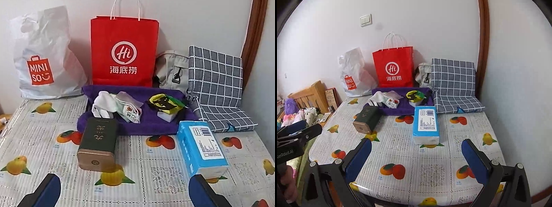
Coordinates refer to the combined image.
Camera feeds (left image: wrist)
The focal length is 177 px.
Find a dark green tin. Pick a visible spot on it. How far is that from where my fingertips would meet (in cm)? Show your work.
Where the fingertips would meet: pixel (124, 173), depth: about 13.1 cm
Dark green tin: pixel (98, 142), depth: about 38.1 cm
Forward = object depth - fingertip depth = 38.1 - 13.1 = 25.0 cm
Right of the fingertips: about -5.7 cm
Down from the fingertips: about -0.2 cm
Total distance = sqrt(forward^2 + right^2 + down^2) = sqrt(25.0^2 + (-5.7)^2 + (-0.2)^2) = 25.6 cm
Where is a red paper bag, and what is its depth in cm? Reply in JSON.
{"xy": [124, 54], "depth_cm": 57.1}
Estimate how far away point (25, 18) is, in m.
0.382
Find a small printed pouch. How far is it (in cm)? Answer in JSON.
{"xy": [131, 113], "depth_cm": 52.0}
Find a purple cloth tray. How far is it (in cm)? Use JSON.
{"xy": [151, 126], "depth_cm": 47.9}
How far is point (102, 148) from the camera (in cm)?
36.8
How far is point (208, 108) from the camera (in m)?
0.589
